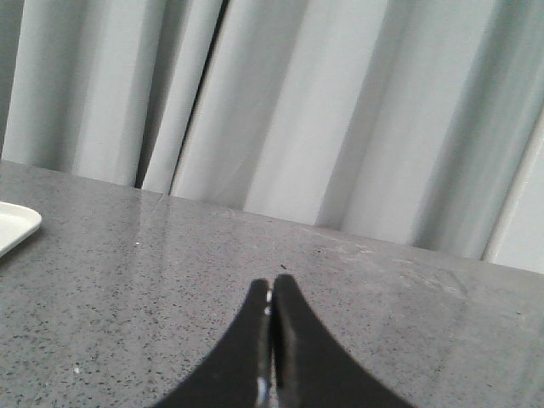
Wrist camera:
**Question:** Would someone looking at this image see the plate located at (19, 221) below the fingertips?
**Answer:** no

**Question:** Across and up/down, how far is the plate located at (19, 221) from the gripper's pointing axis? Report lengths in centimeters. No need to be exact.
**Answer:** 25 cm to the left, then 10 cm down

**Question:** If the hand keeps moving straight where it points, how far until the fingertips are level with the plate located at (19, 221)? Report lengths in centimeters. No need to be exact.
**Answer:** 28 cm

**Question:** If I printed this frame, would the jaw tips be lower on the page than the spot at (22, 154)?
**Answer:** yes

